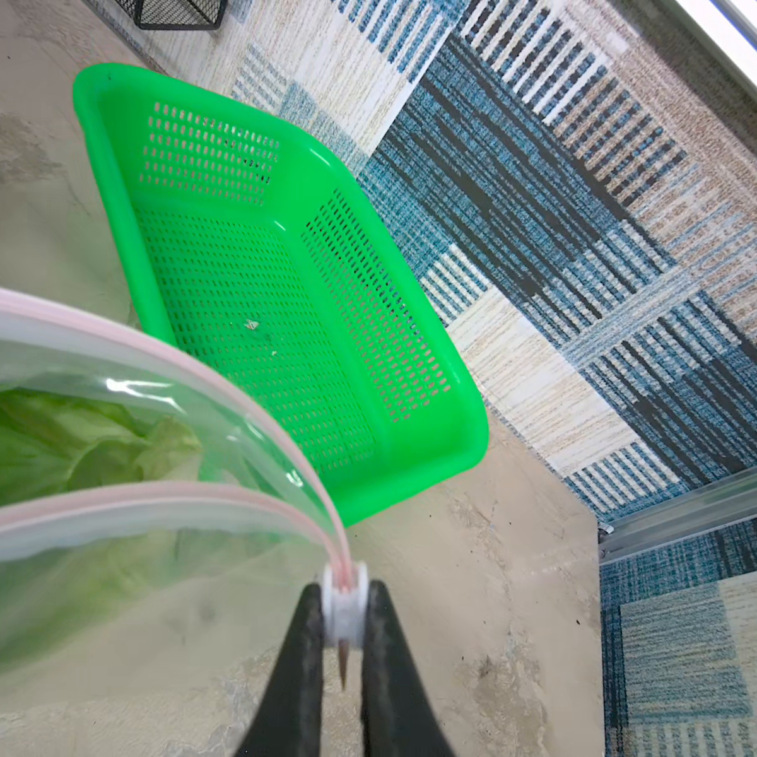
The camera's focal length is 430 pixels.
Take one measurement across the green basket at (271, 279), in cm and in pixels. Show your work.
Actual size ≈ 38.4 cm
Edges: (141, 68), (396, 502)
Size in the image = √((396 − 141)² + (502 − 68)²) = 503 px
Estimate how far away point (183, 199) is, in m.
0.439
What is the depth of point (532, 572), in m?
0.458
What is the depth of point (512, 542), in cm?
46.4
